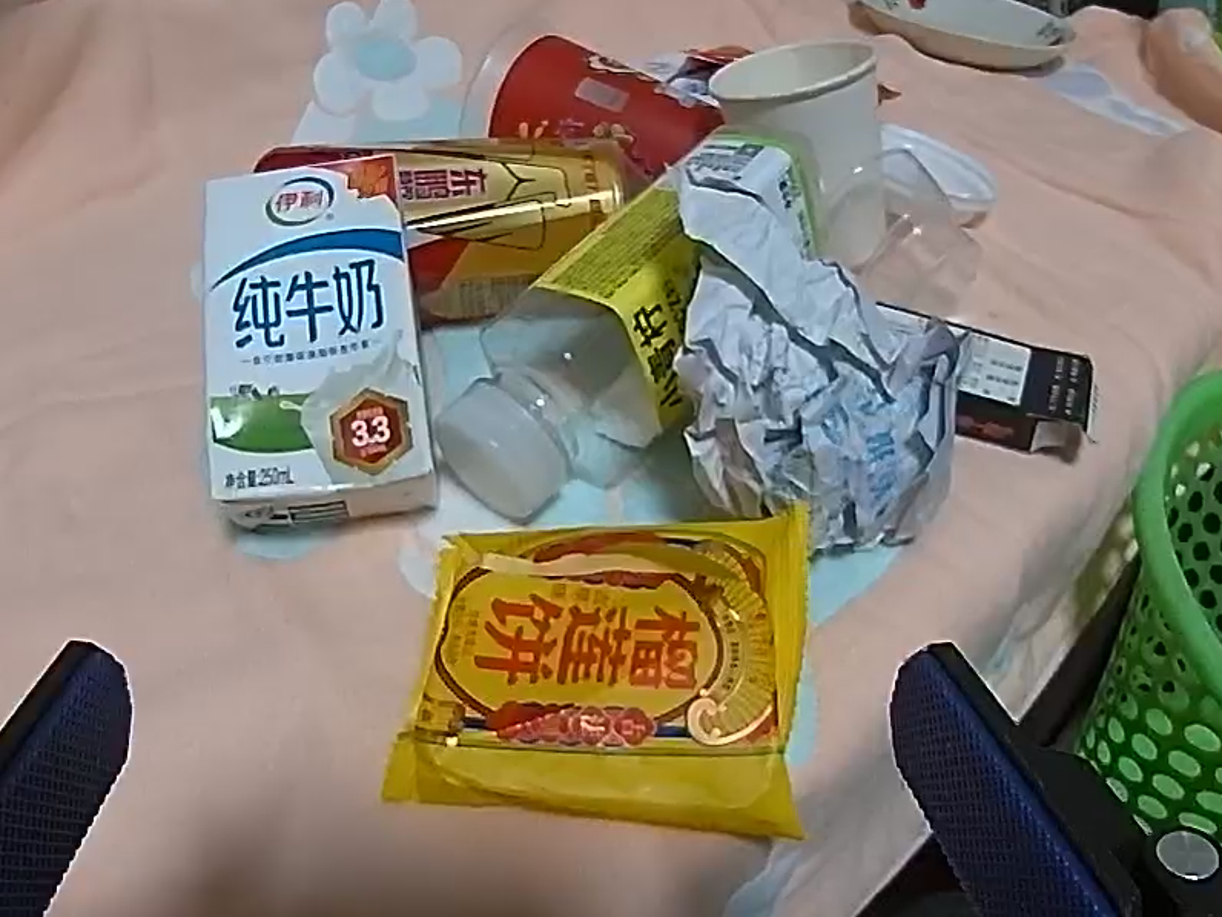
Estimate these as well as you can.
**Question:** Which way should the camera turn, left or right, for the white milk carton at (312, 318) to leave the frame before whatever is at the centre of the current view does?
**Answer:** right

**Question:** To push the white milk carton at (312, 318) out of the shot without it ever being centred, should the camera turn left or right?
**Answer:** right

